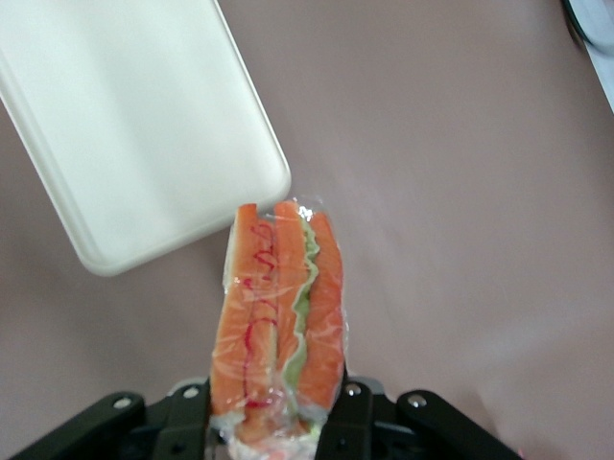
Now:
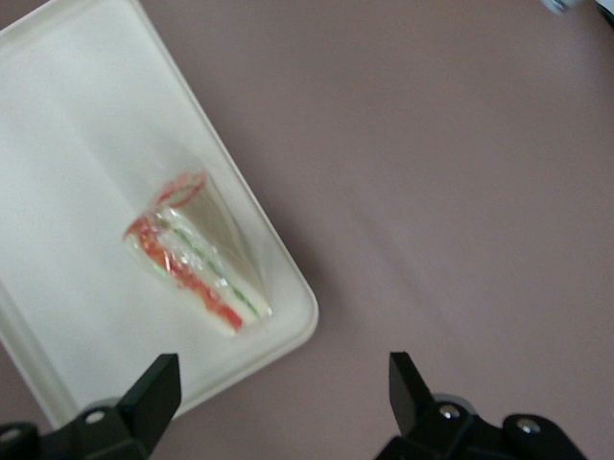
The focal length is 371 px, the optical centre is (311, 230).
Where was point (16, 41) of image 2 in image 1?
out of view
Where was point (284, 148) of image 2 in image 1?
[272, 33]
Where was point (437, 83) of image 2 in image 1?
out of view
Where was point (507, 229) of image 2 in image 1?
[439, 118]
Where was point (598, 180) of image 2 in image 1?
[515, 87]
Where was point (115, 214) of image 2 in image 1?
[133, 72]
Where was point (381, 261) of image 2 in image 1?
[338, 132]
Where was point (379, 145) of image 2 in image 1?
[347, 39]
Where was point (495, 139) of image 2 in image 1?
[439, 45]
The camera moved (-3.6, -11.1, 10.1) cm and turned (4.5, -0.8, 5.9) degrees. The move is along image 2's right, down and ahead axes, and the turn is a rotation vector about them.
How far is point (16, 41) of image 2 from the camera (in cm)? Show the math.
In image 1: out of view, so can't triangulate
Estimated depth ≈ 33.5 cm
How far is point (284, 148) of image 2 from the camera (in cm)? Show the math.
In image 1: (272, 33)
Lens distortion: small
Without the rotation = (272, 33) rotated by (-4.5, 0.8, -5.9) degrees = (261, 74)
Shift in y = 74 − 148 = -74 px
Pixels from centre = 74 − 230 = -156 px
Depth = (focal length × move down − pixels from centre × move ahead) ÷ shift = (371 × (-11.1) − (-156) × 10.1) ÷ (-74) = (-4118.1 − (-1575.6)) ÷ (-74) = -2542.5 ÷ (-74) = 34.4 cm
